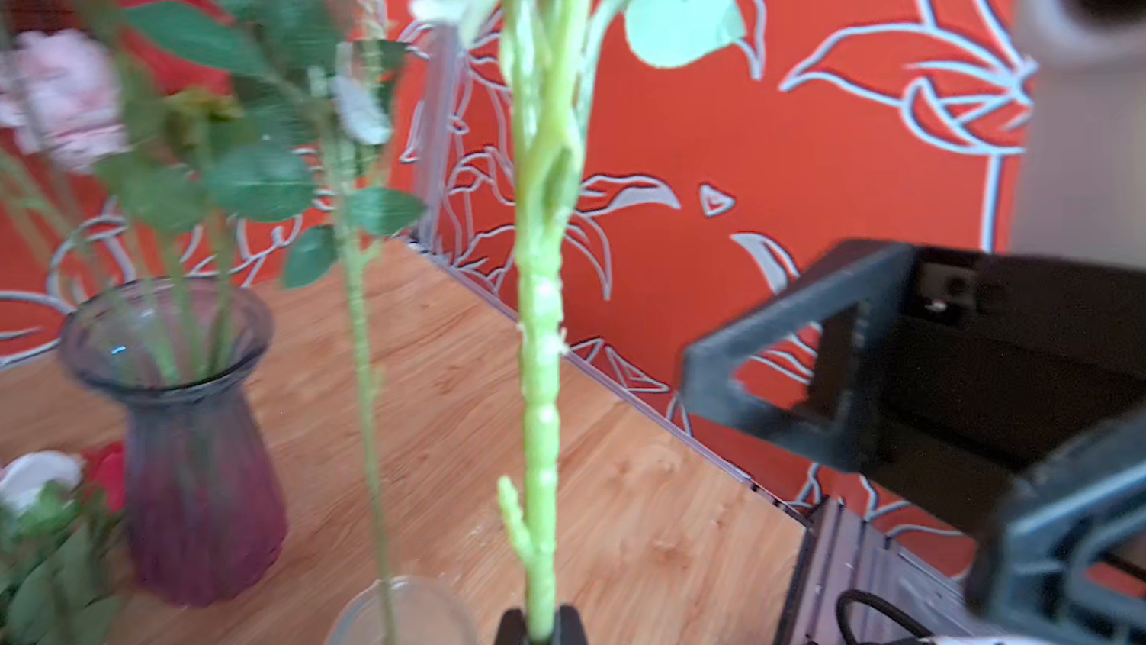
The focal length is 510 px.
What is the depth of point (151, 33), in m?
0.160
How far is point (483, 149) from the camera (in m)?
0.782
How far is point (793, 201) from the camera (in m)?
0.562
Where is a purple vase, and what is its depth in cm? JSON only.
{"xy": [170, 361], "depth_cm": 30.7}
